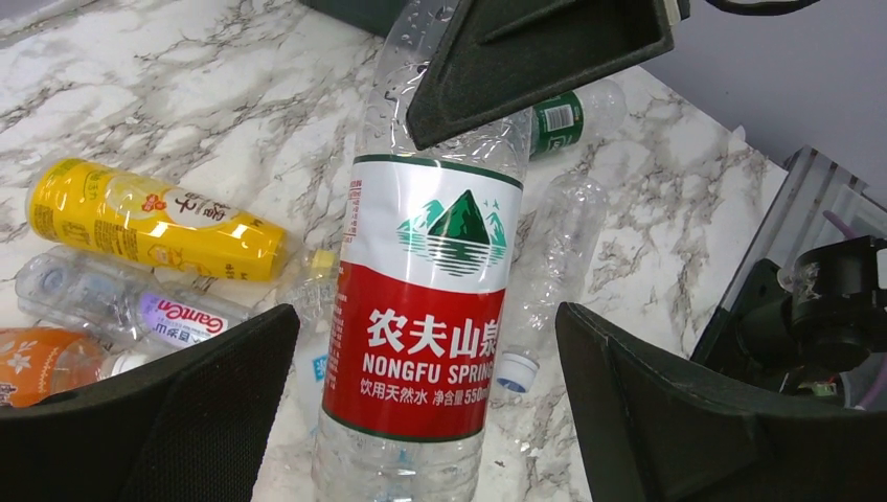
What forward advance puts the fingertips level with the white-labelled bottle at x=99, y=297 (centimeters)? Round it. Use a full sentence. Projected onto the approach axis, the distance from the fingertips to the white-labelled bottle at x=99, y=297 comes to 10 centimeters.
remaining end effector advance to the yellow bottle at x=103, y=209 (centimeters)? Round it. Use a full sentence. The remaining forward travel before the fingers are even with the yellow bottle at x=103, y=209 is 16 centimeters.
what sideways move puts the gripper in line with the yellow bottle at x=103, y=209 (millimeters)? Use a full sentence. Measured sideways from the fingers, the position of the yellow bottle at x=103, y=209 is 243 millimeters left.
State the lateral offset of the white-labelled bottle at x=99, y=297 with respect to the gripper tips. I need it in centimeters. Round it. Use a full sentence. Taken left-right from the claw, the white-labelled bottle at x=99, y=297 is located 24 centimeters left.
